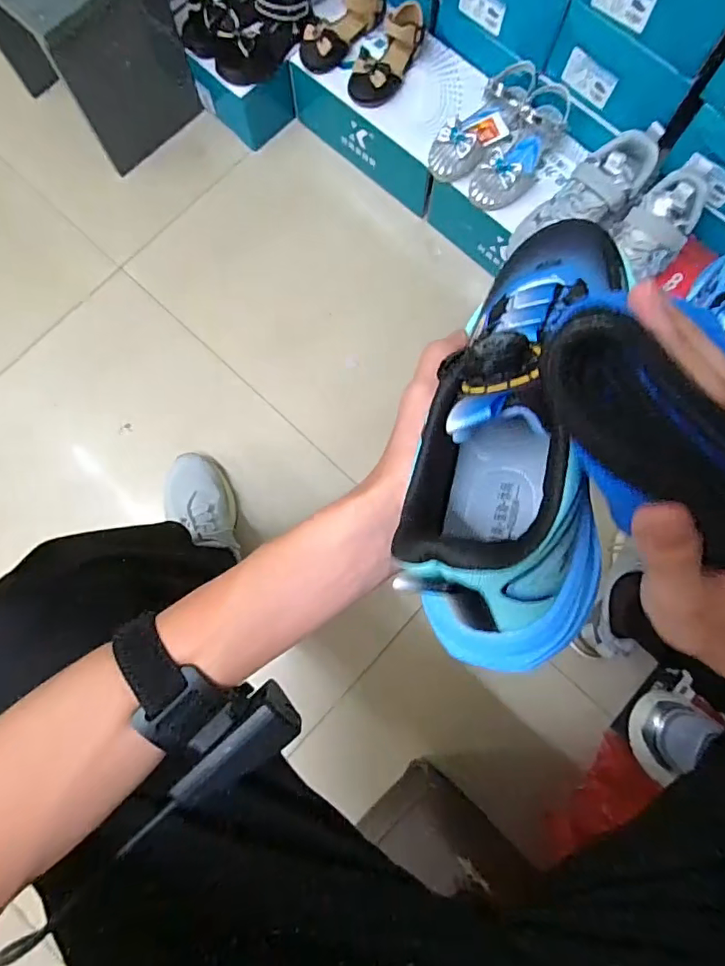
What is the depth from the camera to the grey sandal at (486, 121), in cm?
81.8
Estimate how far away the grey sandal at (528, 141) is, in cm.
81.5
